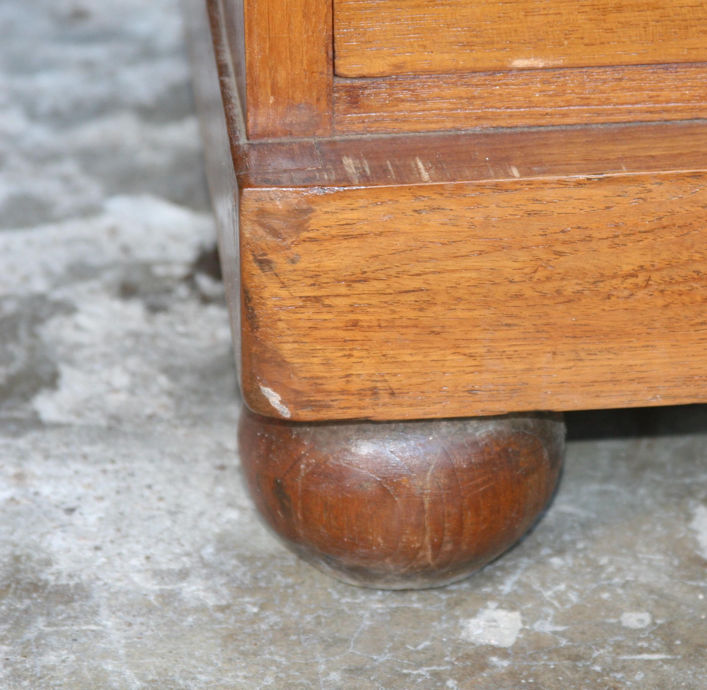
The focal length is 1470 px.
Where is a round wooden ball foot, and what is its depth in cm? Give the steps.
Location: (403, 492)
Edges: (253, 495), (556, 484)
Span in the image = √((556 - 253)² + (495 - 484)²) = 303 px
Actual span ≈ 9.8 cm
Distance = focal length · actual span / span in the image = 1470 · 9.8 / 303 = 47.5 cm
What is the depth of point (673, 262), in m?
0.43
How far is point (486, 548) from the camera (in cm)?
48.7
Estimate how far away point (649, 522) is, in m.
0.54
